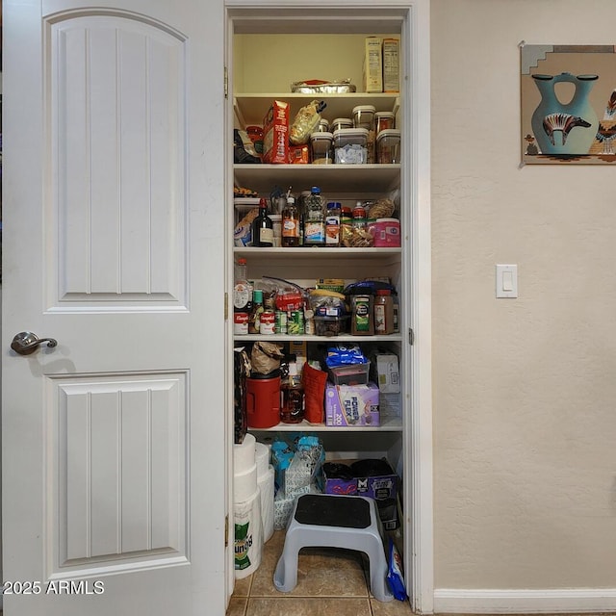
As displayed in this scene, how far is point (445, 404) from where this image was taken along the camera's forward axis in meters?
1.18

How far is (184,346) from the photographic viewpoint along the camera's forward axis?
1071 millimetres

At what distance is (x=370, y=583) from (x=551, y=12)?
7.04 ft

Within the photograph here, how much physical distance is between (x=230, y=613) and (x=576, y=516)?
1251mm

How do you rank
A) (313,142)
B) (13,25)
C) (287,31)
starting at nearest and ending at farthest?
(13,25) → (287,31) → (313,142)

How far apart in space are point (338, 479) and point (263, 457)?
383 millimetres

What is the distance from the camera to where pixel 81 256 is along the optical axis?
3.36ft

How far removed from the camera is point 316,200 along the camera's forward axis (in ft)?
5.29

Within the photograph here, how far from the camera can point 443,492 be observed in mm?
1181

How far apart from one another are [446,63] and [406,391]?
3.78 ft

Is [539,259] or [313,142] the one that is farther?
[313,142]

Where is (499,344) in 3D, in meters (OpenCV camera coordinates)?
(0.67, 0.13, 1.17)

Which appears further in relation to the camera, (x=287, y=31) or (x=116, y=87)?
(x=287, y=31)

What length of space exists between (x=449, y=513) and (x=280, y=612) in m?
0.68

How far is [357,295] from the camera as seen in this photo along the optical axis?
1.62 metres

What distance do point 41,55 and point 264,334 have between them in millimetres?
1219

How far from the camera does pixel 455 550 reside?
1181mm

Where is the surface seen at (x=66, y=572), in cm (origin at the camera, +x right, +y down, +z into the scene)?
(-74, 81, 104)

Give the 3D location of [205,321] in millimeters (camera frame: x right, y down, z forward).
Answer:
(-328, 45, 1077)

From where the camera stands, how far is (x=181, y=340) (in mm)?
1069

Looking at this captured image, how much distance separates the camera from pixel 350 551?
1451mm

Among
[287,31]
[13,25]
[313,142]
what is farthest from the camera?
[313,142]
